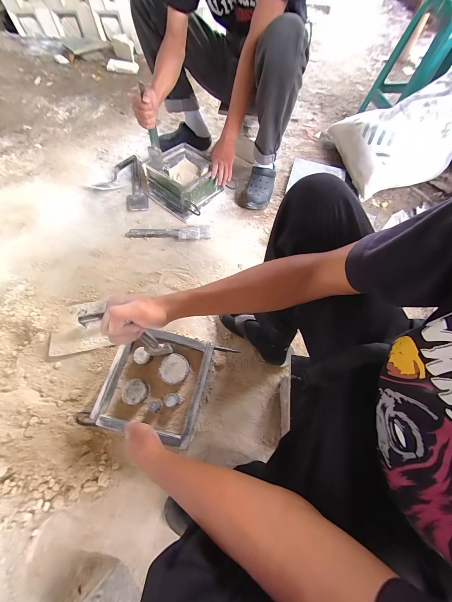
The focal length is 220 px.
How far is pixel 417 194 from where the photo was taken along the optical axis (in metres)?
1.071

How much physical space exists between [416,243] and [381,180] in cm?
106.2

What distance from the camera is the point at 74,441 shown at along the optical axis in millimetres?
572

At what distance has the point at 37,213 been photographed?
0.861m

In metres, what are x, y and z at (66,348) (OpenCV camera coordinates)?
(-0.479, 0.142, 0.672)

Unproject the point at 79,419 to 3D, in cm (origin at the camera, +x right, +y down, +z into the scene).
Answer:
(-37.2, 30.2, 57.0)

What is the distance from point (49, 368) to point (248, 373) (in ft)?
1.913

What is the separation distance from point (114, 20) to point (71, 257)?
162.0cm

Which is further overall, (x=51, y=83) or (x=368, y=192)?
(x=51, y=83)

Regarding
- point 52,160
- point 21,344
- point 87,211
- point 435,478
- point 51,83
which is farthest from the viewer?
point 51,83

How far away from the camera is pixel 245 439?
61.5 centimetres

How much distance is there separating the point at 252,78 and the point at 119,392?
0.893m

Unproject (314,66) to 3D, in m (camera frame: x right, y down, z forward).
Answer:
(0.599, -1.598, 1.523)

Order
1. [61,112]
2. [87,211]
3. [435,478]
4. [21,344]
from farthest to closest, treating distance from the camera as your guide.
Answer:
1. [61,112]
2. [87,211]
3. [21,344]
4. [435,478]

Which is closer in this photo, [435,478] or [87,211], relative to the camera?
[435,478]

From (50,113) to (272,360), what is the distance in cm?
162.3

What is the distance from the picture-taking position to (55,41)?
1409 millimetres

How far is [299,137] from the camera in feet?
3.950

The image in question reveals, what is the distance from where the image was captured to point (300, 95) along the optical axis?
1.365 m

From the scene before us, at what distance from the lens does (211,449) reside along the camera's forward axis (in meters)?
0.599

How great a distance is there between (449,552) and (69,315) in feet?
2.900

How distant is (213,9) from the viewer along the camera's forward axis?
65.2 cm

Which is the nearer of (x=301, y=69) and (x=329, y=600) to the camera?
(x=329, y=600)
